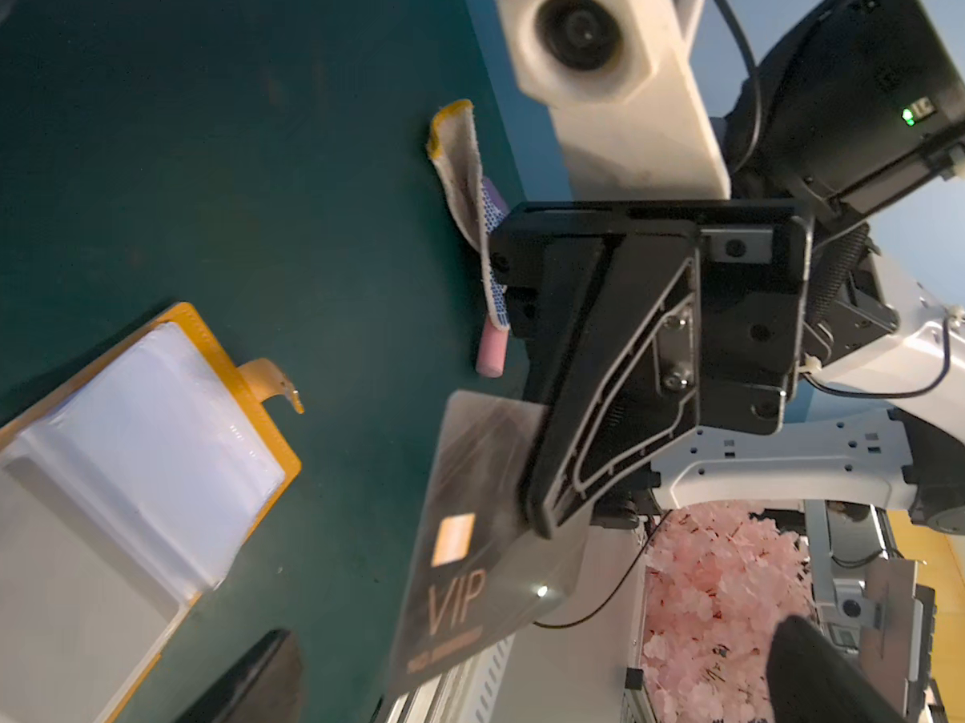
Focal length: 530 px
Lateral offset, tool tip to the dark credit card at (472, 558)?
left 1.1 cm
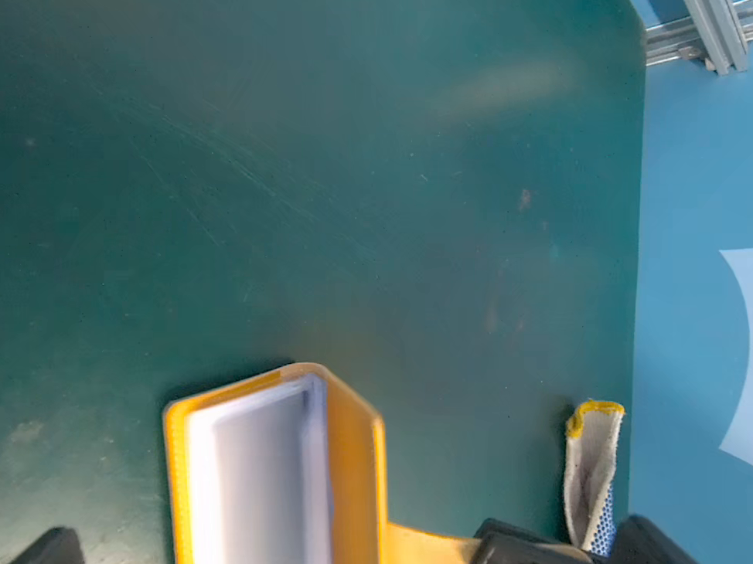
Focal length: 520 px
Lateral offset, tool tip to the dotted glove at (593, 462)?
right 23.0 cm
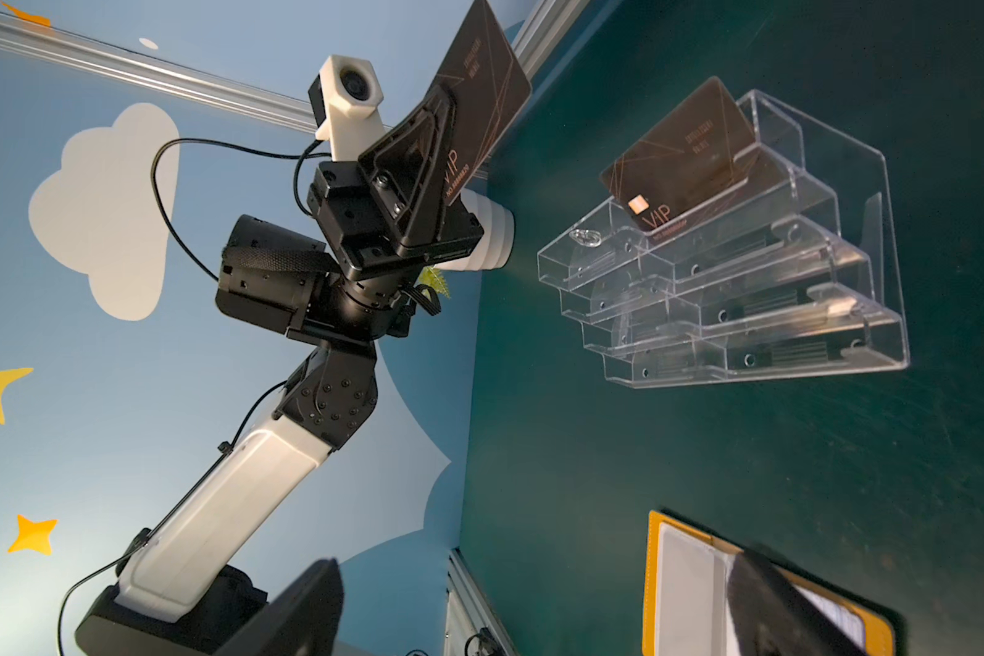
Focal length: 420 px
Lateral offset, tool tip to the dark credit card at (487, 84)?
left 1.3 cm
